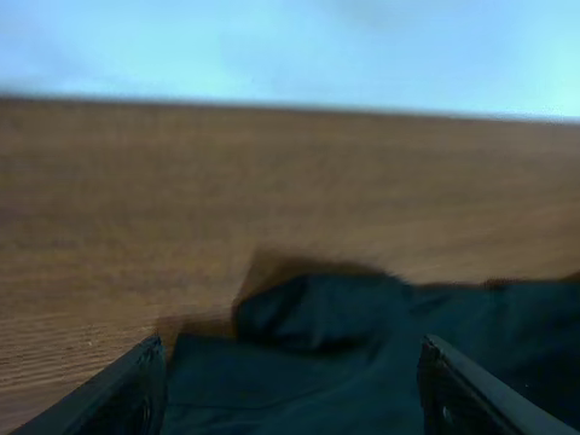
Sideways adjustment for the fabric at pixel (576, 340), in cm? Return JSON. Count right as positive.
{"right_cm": 24.3}

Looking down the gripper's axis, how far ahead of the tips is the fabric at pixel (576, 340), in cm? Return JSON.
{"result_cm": 18.4}

